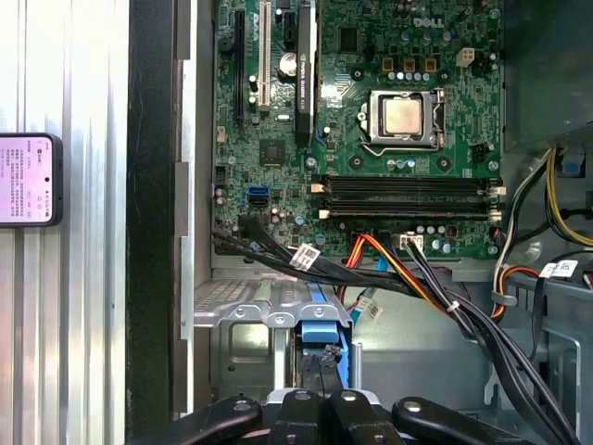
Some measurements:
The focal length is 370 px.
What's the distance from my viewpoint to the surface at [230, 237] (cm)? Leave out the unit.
27.2
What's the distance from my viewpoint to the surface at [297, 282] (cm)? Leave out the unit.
28.6
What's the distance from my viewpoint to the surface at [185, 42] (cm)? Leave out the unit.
15.7
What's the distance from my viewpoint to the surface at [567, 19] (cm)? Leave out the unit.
25.3
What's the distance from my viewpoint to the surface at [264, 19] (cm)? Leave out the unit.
30.7
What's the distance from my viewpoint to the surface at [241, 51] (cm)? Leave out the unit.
30.5
